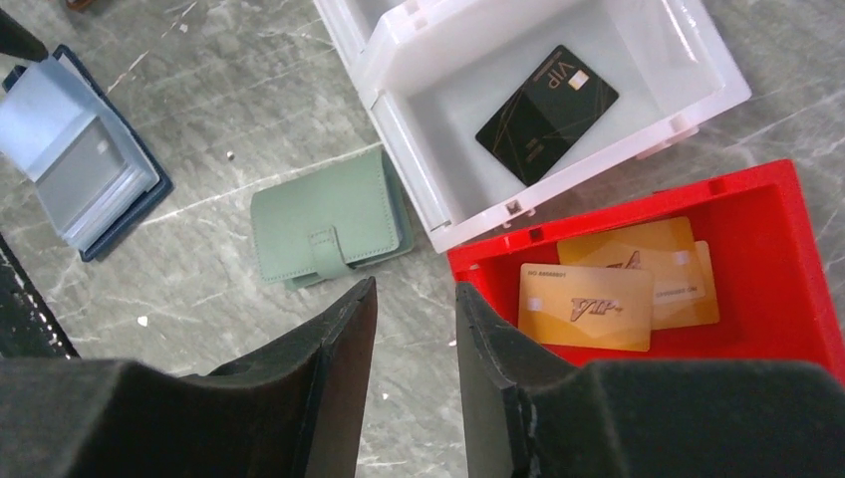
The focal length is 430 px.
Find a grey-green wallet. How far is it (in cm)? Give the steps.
Position in the image: (330, 218)
Opposite edges: (255, 248), (401, 198)
Size in the image = sqrt((401 - 255)^2 + (248 - 198)^2) = 154 px
Physical size: about 11.0 cm
Distance from the camera = focal length * physical size / size in the image = 430 * 11.0 / 154 = 30.7 cm
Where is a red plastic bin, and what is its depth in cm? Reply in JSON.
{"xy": [743, 208], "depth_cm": 23.7}
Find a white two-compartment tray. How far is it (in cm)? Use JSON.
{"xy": [441, 55], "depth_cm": 26.9}
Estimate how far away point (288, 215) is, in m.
0.305
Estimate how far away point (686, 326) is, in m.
0.281
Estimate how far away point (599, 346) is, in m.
0.289
